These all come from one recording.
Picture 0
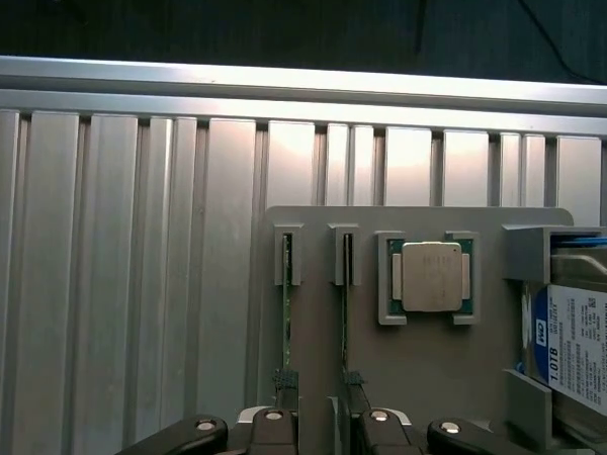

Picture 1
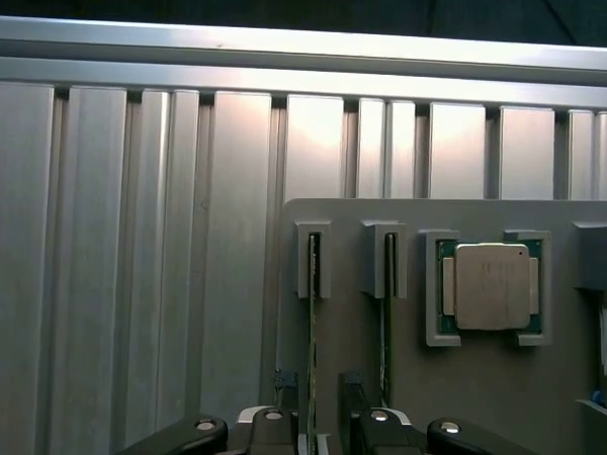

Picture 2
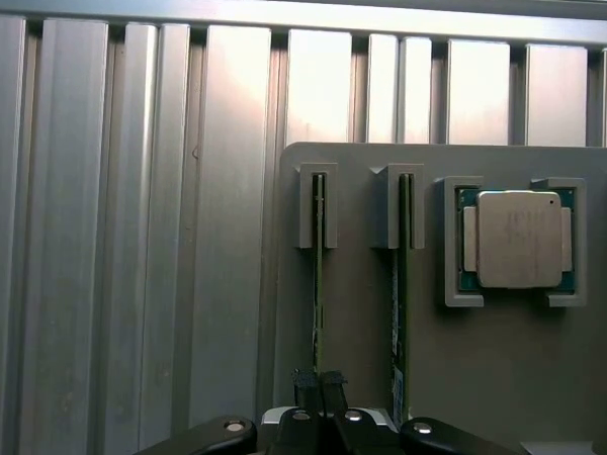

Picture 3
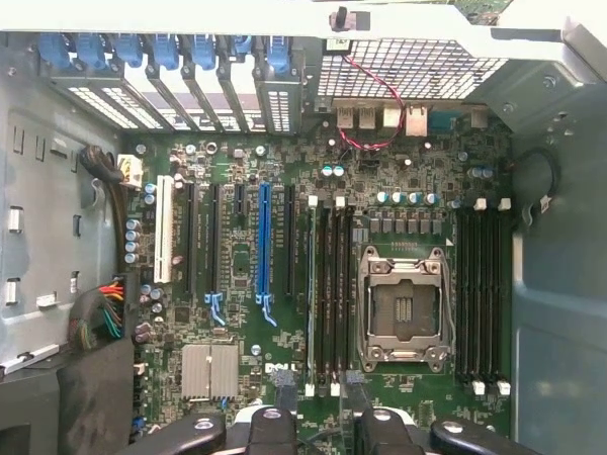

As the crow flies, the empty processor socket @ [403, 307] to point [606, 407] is 14.3 cm.
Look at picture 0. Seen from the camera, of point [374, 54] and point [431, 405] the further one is point [374, 54].
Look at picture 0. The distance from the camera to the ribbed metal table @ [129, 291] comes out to 25.9 cm.
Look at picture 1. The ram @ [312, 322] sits 18.8 cm from the camera.
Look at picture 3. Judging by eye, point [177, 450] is 8.4 cm from the camera.
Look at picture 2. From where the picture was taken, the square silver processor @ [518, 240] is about 17.5 cm away.
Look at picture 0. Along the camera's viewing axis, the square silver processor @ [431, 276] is 24.7 cm out.
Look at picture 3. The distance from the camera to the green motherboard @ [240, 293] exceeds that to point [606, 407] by 9.7 cm.
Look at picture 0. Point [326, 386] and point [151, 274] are 13.6 cm apart.
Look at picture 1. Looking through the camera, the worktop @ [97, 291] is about 21.0 cm away.
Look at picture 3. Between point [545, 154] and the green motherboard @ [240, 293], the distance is 25.5 cm.
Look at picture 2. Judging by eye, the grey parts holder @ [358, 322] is 18.4 cm from the camera.
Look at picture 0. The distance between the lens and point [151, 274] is 26.1 cm.
